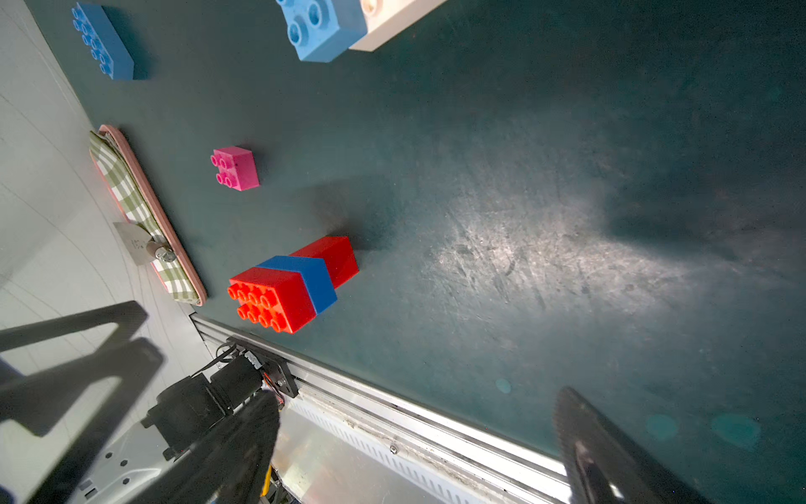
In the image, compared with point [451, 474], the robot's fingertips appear higher.
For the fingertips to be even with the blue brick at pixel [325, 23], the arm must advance 9.0 cm.
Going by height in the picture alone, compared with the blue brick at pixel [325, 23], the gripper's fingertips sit lower.
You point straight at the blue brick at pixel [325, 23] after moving 3.7 cm left and 11.5 cm up.
